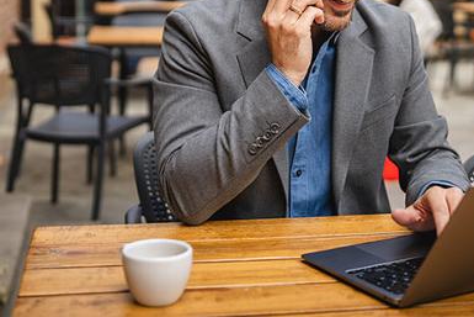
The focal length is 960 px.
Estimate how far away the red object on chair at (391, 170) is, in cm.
297.3
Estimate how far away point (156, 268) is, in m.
1.302
